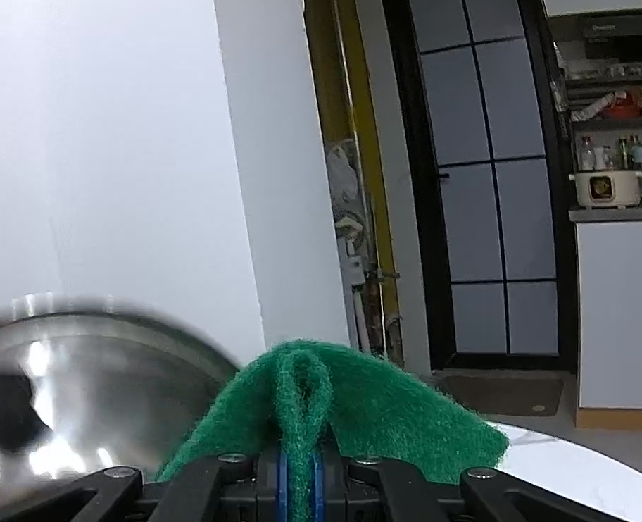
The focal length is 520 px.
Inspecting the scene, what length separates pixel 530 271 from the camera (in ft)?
7.36

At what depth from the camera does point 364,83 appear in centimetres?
239.4

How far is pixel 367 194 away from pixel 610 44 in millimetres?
1256

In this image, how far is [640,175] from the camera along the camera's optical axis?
5.157 ft

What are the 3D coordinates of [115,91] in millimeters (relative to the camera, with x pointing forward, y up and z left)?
(762, 278, 324)

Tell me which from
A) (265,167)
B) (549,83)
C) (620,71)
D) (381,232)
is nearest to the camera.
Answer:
(265,167)

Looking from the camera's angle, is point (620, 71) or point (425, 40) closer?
point (620, 71)

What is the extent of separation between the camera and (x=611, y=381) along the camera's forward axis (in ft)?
5.28

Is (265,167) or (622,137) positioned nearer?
(265,167)

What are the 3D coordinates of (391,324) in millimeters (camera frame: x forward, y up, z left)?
(2411, -292, -331)

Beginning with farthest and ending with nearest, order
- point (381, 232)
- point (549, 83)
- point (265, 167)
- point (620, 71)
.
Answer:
point (381, 232) → point (549, 83) → point (620, 71) → point (265, 167)

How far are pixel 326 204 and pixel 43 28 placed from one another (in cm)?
61.9

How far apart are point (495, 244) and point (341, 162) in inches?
31.47

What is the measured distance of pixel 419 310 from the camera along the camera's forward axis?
2.46 metres

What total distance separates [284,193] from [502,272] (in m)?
1.78

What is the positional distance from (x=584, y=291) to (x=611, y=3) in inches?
40.55

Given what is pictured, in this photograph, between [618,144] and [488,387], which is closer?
[618,144]

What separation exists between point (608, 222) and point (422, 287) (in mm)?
1056

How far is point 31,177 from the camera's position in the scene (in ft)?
2.80

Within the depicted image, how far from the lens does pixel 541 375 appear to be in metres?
2.22

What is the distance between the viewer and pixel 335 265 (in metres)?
0.91

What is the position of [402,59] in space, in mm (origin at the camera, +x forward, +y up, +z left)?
(2326, 957, -387)

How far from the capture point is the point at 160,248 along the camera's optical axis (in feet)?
2.54
